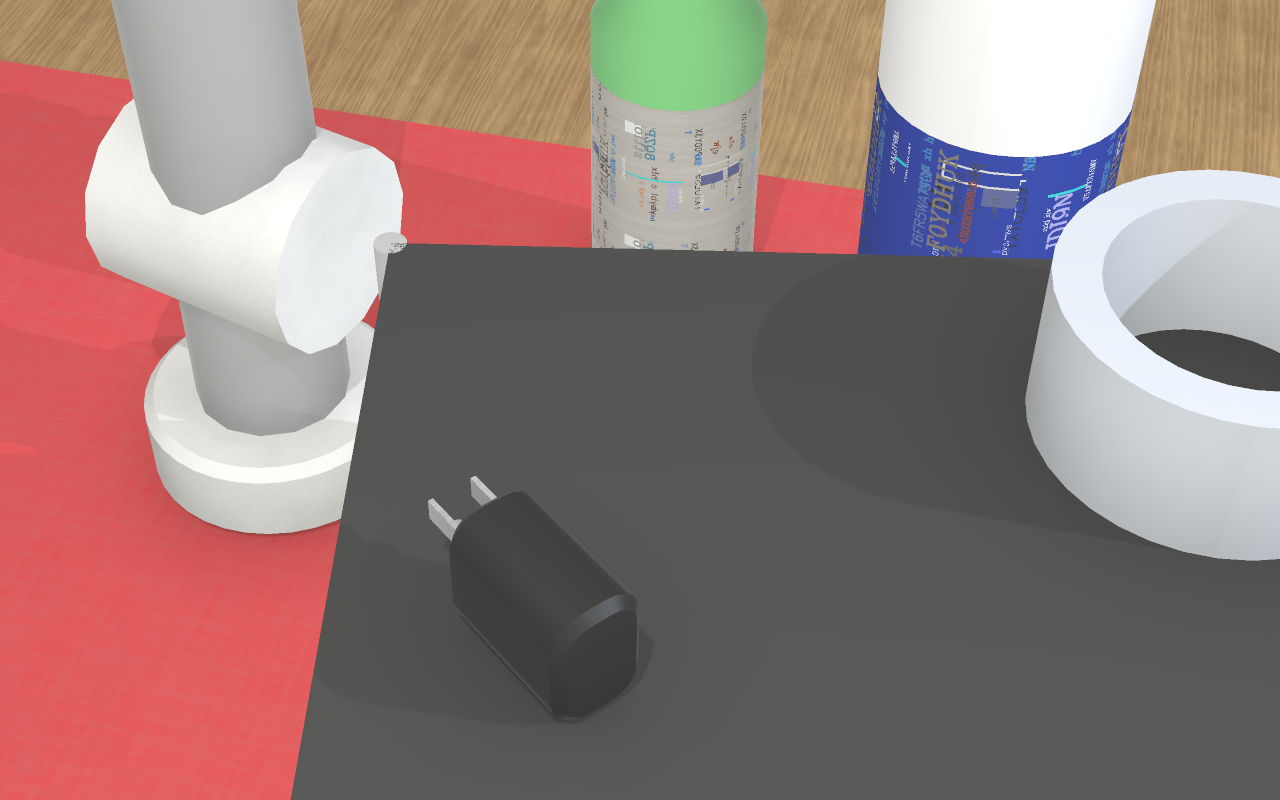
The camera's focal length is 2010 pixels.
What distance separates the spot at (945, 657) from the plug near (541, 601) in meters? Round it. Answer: They're about 0.11 metres apart.
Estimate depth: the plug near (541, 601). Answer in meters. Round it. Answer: 0.46 metres or so.
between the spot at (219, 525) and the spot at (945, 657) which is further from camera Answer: It would be the spot at (219, 525).
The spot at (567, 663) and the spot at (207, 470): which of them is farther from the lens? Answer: The spot at (207, 470) is deeper.
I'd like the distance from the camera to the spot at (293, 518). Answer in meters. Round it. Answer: Estimated at 0.74 metres.
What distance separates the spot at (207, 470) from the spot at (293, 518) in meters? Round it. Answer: Roughly 0.04 metres.
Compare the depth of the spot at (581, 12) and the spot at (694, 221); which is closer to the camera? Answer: The spot at (694, 221).
